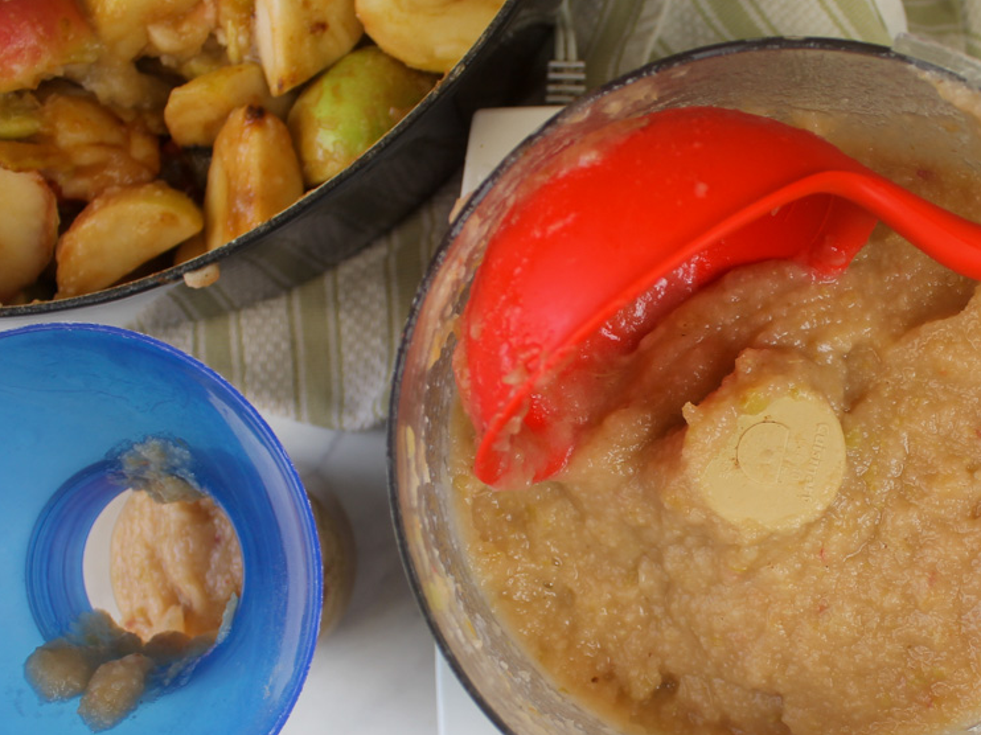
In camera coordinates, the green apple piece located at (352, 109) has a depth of 33.4 centimeters.
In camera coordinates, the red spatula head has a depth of 27.0 centimeters.
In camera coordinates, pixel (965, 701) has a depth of 31.1 centimeters.
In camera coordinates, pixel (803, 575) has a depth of 30.5 centimeters.
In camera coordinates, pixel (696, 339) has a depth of 30.2 centimeters.
